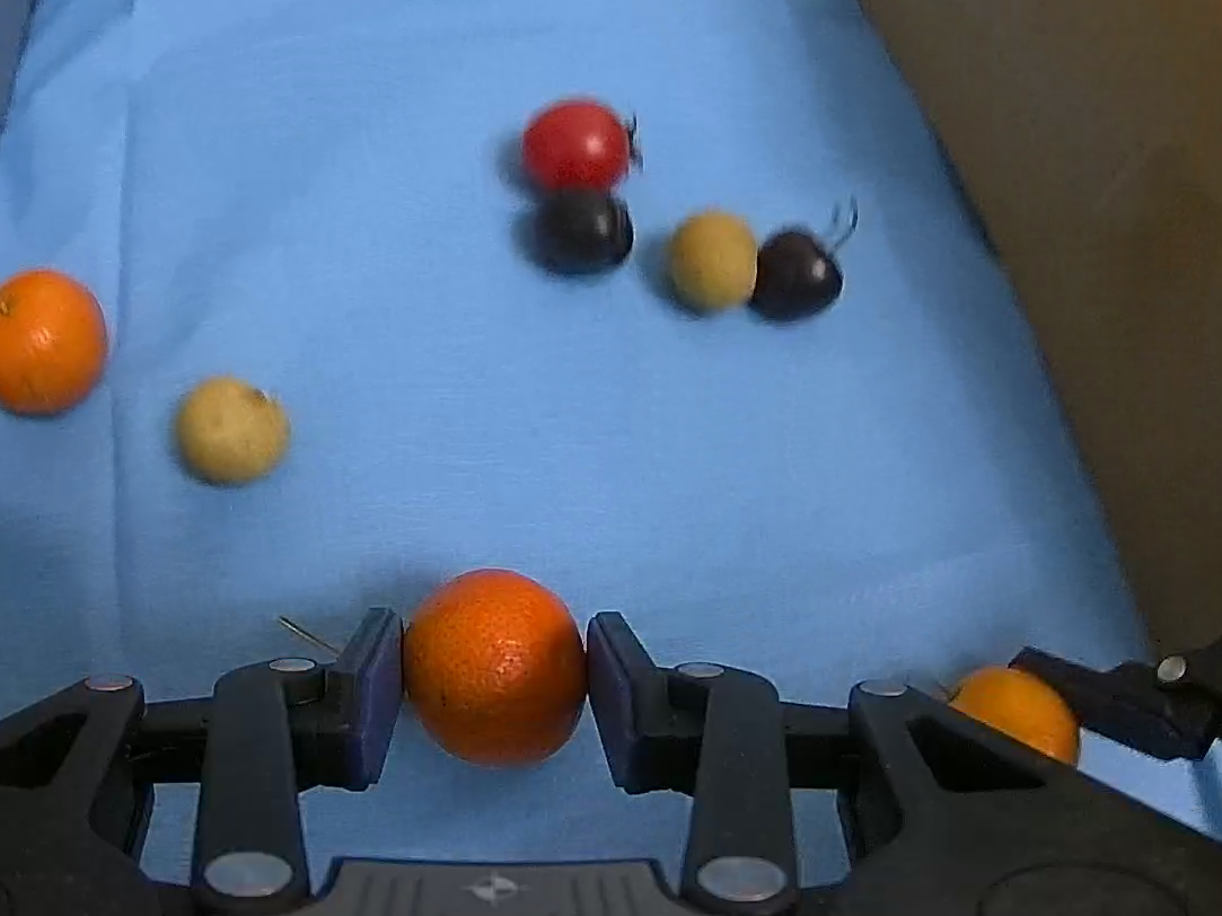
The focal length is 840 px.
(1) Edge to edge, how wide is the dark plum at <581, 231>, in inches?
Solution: Approximately 1.1 in.
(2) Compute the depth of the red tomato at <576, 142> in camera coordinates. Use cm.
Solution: Approximately 23.4 cm.
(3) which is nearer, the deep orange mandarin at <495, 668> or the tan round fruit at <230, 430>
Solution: The deep orange mandarin.
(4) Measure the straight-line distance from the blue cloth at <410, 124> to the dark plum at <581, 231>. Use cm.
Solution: Approximately 7.5 cm.
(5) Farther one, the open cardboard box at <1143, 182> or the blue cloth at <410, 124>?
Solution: The blue cloth.
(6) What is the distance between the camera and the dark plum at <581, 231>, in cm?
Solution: Approximately 22.8 cm.
